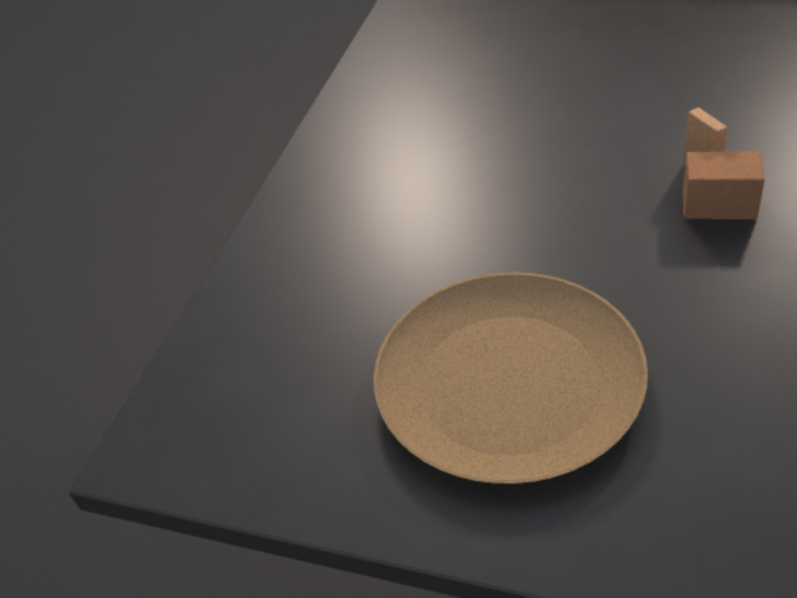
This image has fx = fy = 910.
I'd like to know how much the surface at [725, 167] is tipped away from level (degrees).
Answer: about 0°
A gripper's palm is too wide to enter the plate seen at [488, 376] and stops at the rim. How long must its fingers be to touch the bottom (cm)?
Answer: about 2 centimeters
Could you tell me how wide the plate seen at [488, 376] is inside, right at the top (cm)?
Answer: about 22 centimeters
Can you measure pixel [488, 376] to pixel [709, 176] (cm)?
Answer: about 29 centimeters
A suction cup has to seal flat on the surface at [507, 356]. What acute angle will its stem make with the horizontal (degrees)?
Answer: about 90°
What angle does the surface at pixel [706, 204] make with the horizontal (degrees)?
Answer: about 90°
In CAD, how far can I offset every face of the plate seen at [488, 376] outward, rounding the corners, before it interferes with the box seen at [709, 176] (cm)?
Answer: about 15 centimeters
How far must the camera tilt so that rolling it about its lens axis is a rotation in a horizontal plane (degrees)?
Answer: about 45°
